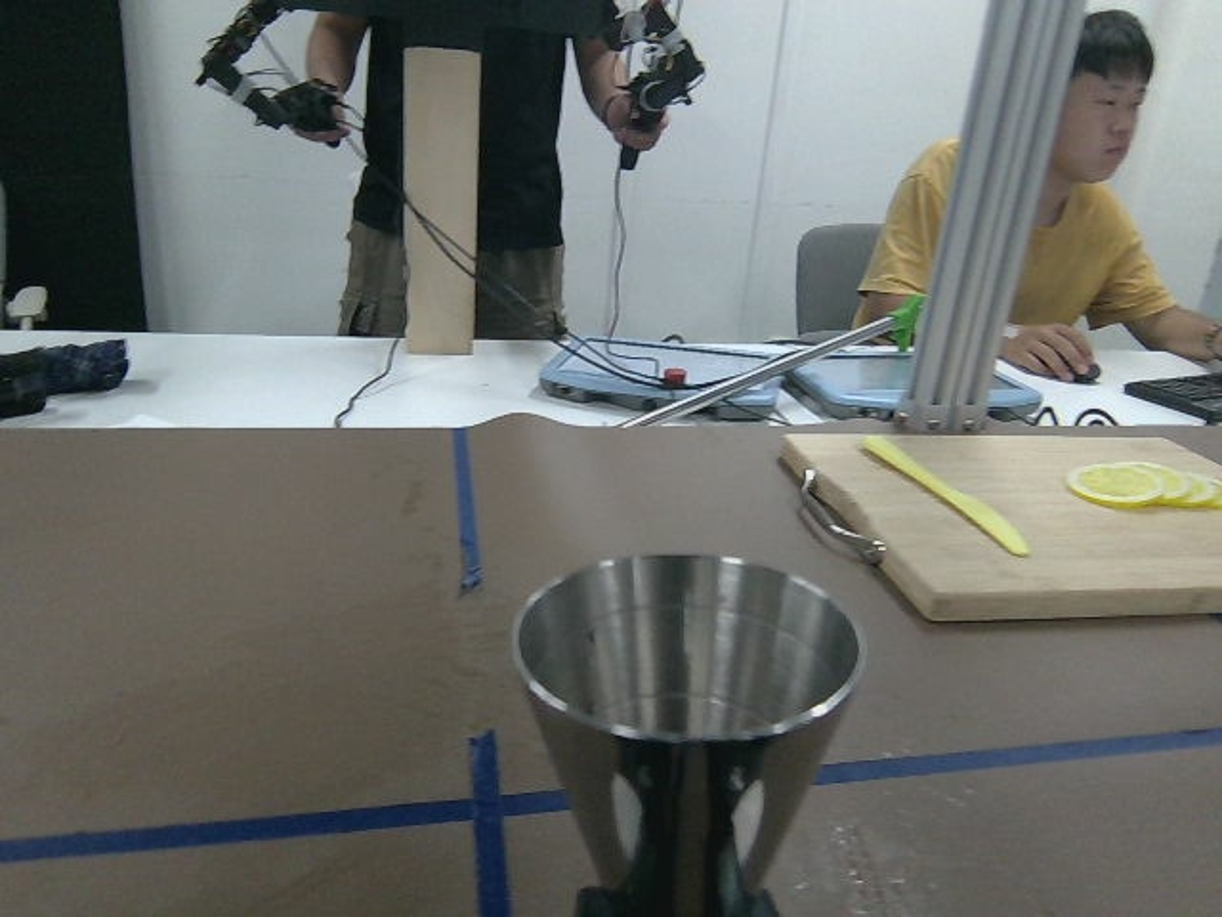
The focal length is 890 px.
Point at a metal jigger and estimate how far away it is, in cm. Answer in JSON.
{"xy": [655, 768], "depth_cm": 16.9}
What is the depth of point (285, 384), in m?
1.074
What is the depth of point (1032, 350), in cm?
138.1
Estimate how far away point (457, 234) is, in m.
1.200
